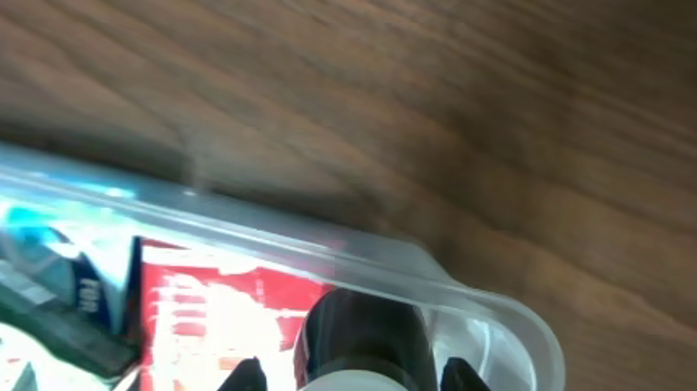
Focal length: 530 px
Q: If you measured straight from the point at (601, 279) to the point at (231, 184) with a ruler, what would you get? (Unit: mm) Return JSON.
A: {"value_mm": 159}
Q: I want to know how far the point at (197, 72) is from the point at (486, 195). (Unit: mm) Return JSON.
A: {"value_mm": 127}
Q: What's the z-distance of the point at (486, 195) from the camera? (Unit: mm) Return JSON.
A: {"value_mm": 215}
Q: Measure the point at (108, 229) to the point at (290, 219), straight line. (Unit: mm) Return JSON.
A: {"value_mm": 68}
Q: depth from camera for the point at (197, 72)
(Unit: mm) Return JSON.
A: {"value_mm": 212}
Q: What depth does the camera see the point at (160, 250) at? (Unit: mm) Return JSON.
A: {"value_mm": 184}
